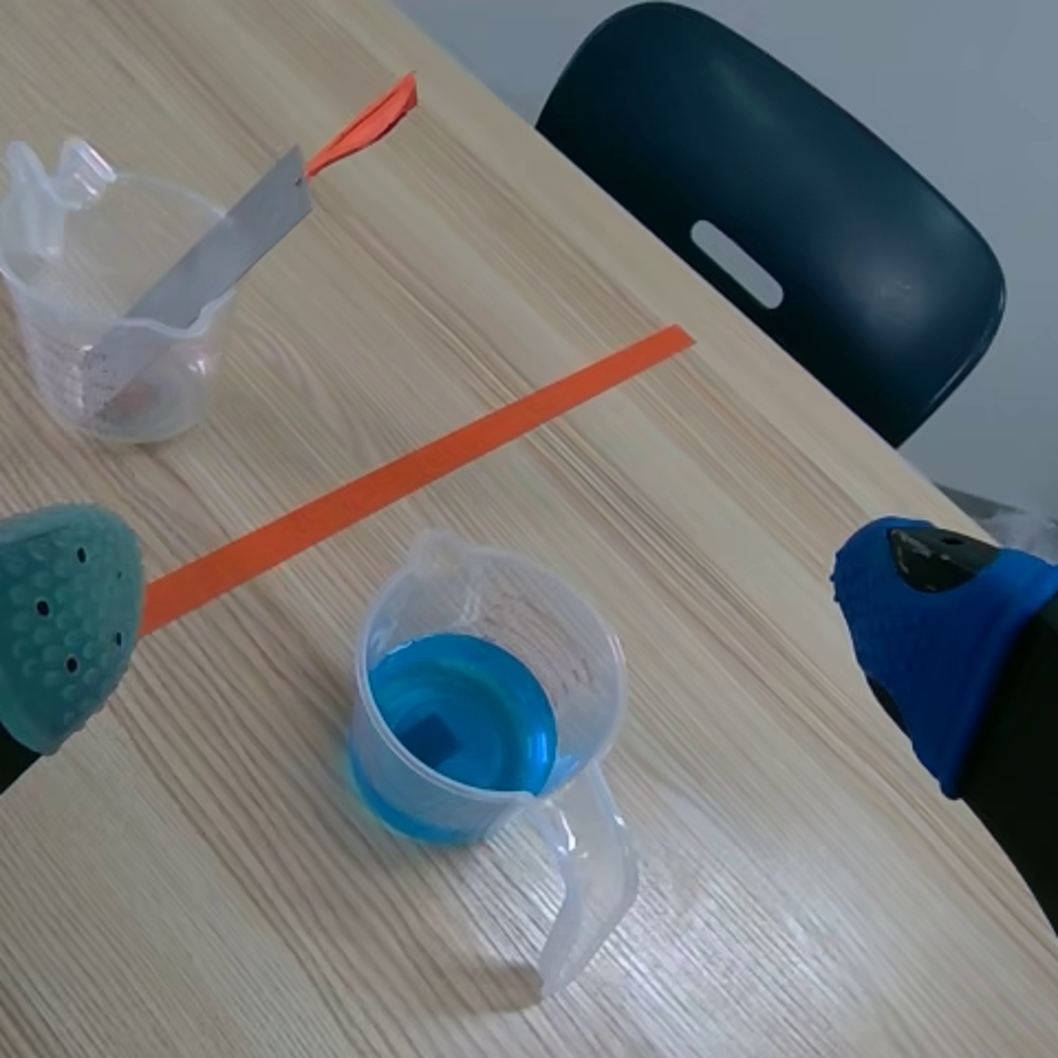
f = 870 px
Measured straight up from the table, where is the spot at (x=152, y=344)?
7.9 cm.
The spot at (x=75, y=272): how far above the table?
4.7 cm.
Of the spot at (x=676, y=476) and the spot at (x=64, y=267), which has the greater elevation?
The spot at (x=64, y=267).
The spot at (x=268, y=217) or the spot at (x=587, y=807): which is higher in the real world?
The spot at (x=268, y=217).
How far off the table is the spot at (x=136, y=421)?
2.3 cm.
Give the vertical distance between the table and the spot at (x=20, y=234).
7.8 cm.
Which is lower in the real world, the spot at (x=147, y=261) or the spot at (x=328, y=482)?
The spot at (x=328, y=482).
